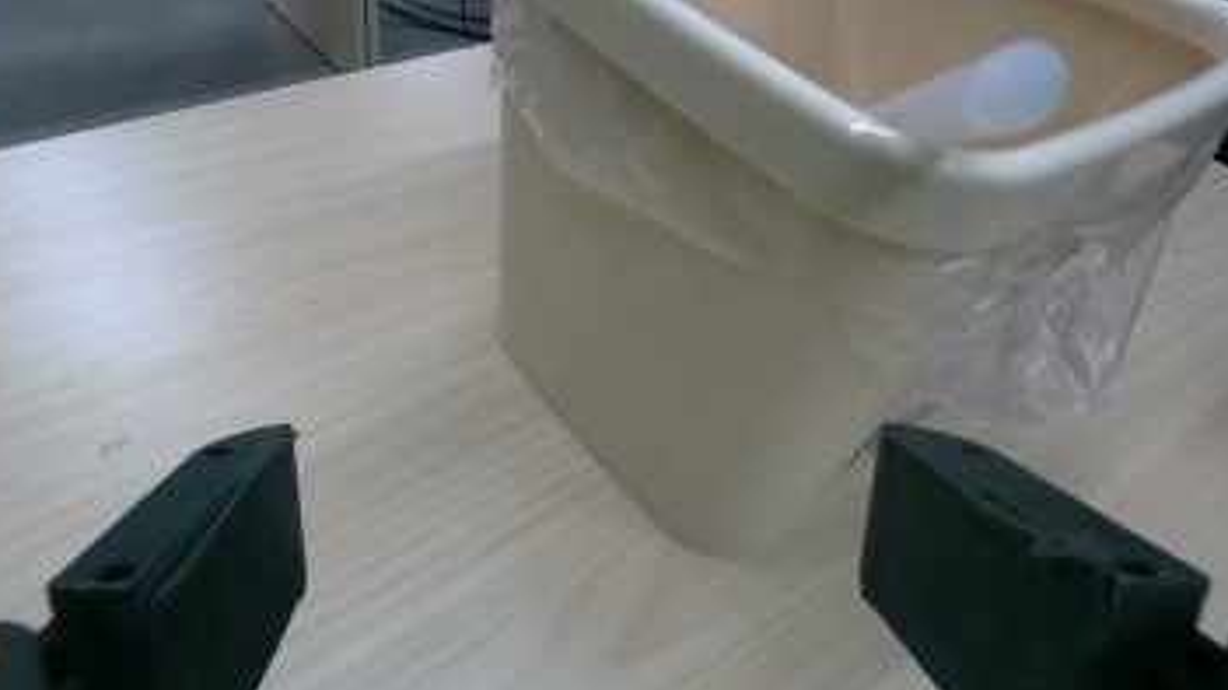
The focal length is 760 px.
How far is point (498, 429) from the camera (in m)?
0.274
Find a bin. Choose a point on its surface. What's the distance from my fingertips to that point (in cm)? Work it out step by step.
Where the fingertips would meet: pixel (597, 461), depth ≈ 11.2 cm
Bin: pixel (771, 260), depth ≈ 16.2 cm
Ahead = object depth - fingertip depth = 16.2 - 11.2 = 5.0 cm
Right of the fingertips ≈ 4.2 cm
Down from the fingertips ≈ -4.0 cm
Straight-line distance = sqrt(ahead^2 + right^2 + down^2) = sqrt(5.0^2 + 4.2^2 + (-4.0)^2) = 7.7 cm
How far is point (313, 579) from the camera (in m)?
0.228
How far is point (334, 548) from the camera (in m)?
0.236
